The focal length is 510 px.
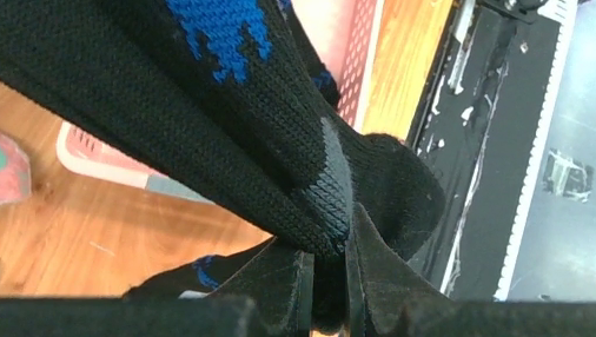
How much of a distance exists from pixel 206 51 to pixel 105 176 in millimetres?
296

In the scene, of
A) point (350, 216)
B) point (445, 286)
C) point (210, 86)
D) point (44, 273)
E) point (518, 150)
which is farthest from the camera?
point (518, 150)

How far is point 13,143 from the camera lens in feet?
1.384

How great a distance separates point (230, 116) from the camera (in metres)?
0.094

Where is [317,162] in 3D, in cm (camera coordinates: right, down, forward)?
(0.4, -0.1, 10.3)

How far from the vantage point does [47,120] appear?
0.441 m

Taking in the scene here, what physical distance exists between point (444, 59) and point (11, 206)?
419 millimetres

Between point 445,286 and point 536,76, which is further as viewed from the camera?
point 536,76

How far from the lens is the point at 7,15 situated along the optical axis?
0.077 meters

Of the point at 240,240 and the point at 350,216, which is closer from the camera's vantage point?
the point at 350,216

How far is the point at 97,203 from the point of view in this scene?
1.432 feet

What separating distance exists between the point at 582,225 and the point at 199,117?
1.709 feet

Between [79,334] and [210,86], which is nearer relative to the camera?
[79,334]

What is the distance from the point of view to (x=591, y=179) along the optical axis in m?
0.517

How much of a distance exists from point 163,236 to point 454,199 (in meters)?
0.270

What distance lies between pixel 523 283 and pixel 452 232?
0.285 feet

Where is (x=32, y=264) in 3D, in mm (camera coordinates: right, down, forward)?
(-209, 75, 421)

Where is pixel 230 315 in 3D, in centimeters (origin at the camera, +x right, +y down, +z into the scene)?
(-0.5, 1.0, 3.6)

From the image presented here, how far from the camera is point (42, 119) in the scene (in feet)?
1.447

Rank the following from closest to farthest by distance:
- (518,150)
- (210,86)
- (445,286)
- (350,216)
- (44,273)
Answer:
(210,86), (350,216), (44,273), (445,286), (518,150)

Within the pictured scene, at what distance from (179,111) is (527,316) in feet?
0.237

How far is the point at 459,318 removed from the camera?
0.033m

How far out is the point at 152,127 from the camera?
0.298ft
